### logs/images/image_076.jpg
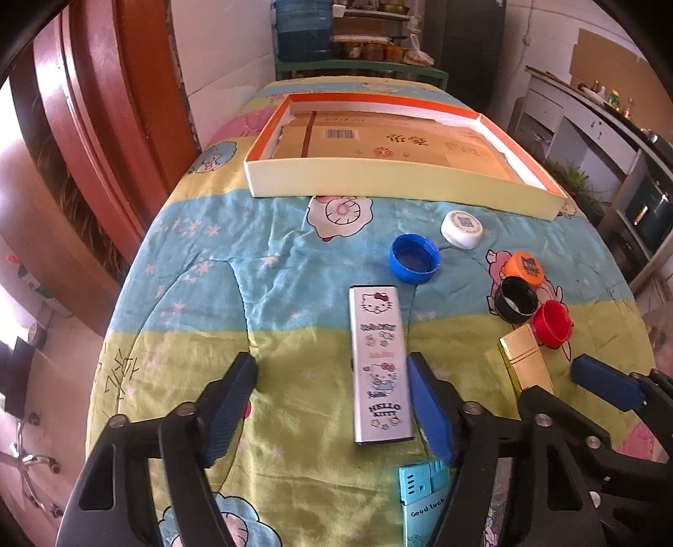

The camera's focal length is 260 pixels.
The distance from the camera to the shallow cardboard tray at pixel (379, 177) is 177 millimeters.
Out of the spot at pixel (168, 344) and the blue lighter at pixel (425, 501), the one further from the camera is the spot at pixel (168, 344).
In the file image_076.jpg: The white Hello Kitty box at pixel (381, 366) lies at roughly 110 millimeters from the camera.
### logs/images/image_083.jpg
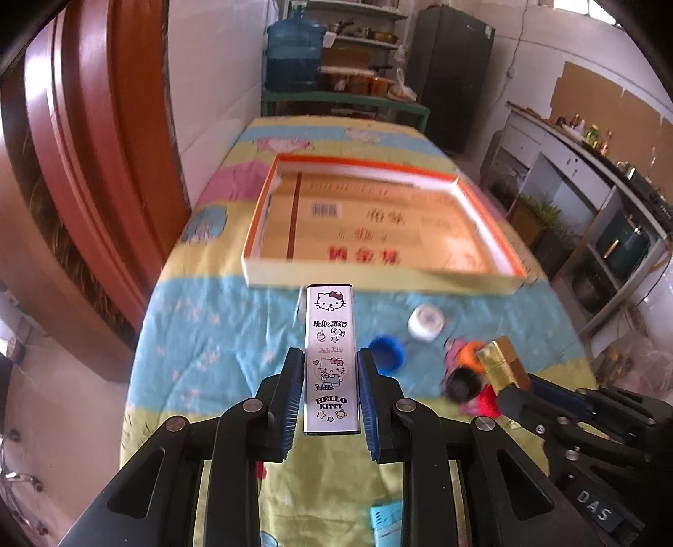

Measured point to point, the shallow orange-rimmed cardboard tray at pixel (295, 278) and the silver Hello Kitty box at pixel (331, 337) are 106 millimeters apart.
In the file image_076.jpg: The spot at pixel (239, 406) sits 91 millimeters from the camera.
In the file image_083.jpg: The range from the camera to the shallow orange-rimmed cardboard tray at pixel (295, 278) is 219 millimeters.
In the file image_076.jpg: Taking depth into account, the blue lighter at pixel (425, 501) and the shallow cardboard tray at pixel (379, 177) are 198 millimeters apart.
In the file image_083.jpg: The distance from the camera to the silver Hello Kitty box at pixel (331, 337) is 123 millimeters.
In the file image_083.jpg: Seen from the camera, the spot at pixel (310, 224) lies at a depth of 284 millimeters.
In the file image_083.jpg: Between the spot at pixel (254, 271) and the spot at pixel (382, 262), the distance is 129 millimeters.
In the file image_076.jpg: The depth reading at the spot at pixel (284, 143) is 245 millimeters.
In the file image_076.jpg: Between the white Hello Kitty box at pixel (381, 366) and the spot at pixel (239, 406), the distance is 63 millimeters.
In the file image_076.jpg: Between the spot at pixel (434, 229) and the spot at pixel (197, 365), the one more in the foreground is the spot at pixel (197, 365).
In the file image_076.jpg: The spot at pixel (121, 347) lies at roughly 120 millimeters from the camera.
